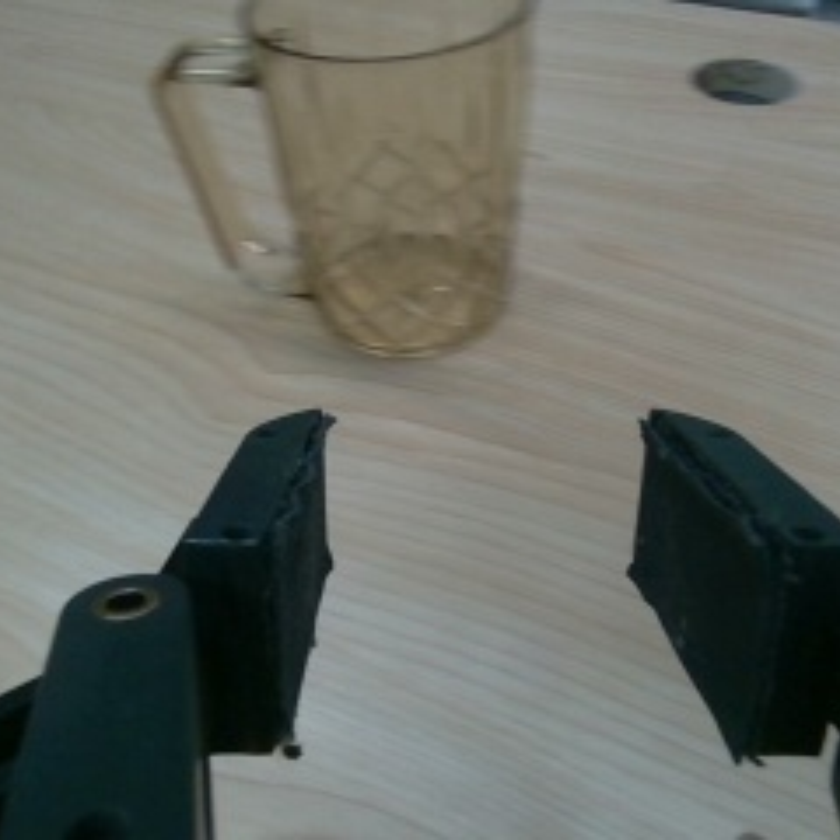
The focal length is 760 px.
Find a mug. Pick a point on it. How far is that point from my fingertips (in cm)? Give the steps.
Where the fingertips would meet: pixel (478, 463), depth: about 11.2 cm
Mug: pixel (390, 166), depth: about 20.2 cm
Ahead = object depth - fingertip depth = 20.2 - 11.2 = 9.0 cm
Right of the fingertips: about -1.6 cm
Down from the fingertips: about -7.4 cm
Distance = sqrt(ahead^2 + right^2 + down^2) = sqrt(9.0^2 + (-1.6)^2 + (-7.4)^2) = 11.8 cm
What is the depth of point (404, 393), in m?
0.24
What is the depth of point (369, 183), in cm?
20.7
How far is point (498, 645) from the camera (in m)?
0.18
